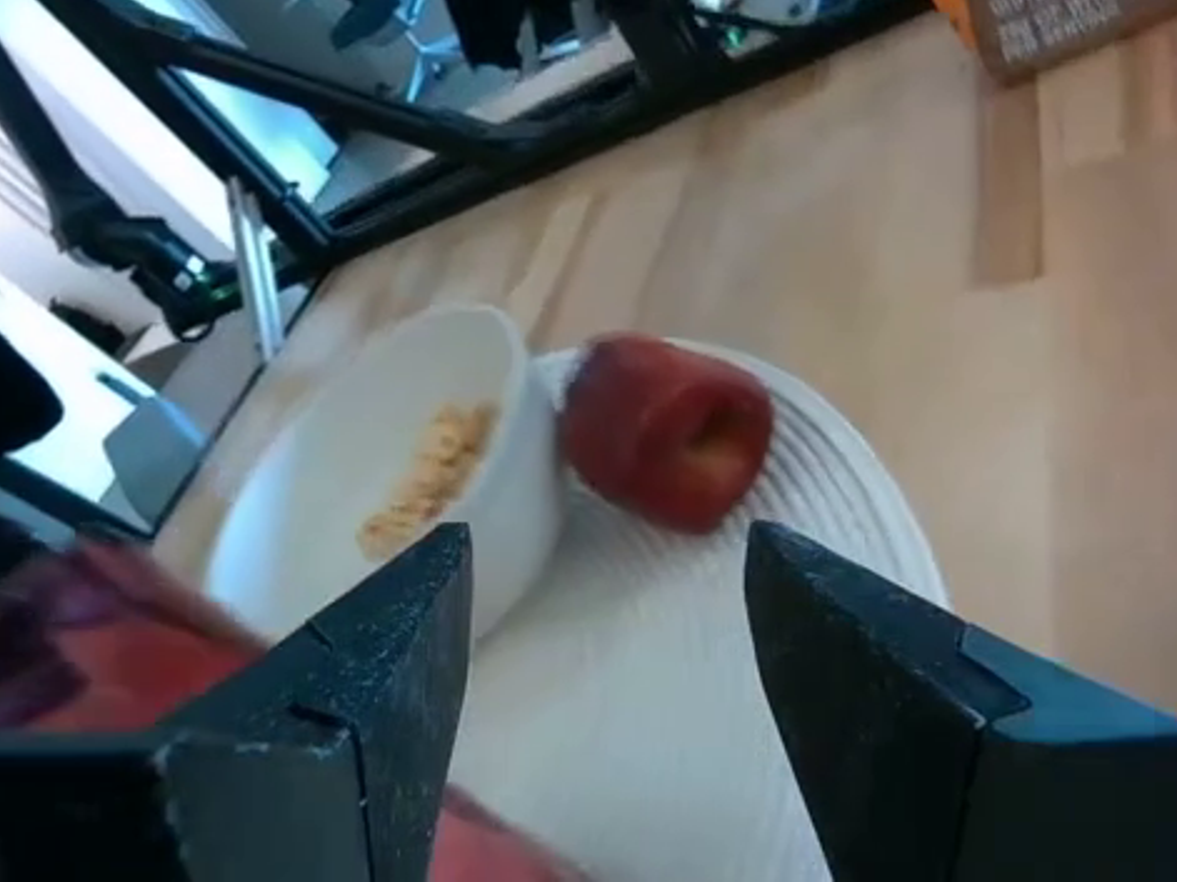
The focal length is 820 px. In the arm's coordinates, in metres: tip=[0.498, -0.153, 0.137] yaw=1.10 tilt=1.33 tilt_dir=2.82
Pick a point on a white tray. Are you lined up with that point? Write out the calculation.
White tray: at (618, 748)
Spot straight below the gripper: below the picture
Offset right in the picture ≈ -0.069 m
Offset up in the picture ≈ 0.065 m
Picture right, in the arm's axes = (cos(yaw), sin(yaw)) = (cos(1.10), sin(1.10)) = (0.454, 0.891)
Picture up, in the arm's axes = (-sin(yaw), cos(yaw)) = (-0.891, 0.454)
Move = offset right * picture right + offset up * picture up = -0.069 * (0.454, 0.891) + 0.065 * (-0.891, 0.454) = (-0.089, -0.032) m
Target = tip + move = (0.498, -0.153) + (-0.089, -0.032) = (0.409, -0.185) m
Distance to move = sqrt((-0.089)^2 + (-0.032)^2) = 0.095 m
Lined up (within 0.02 m)? 0.095 >= 0.02, so no
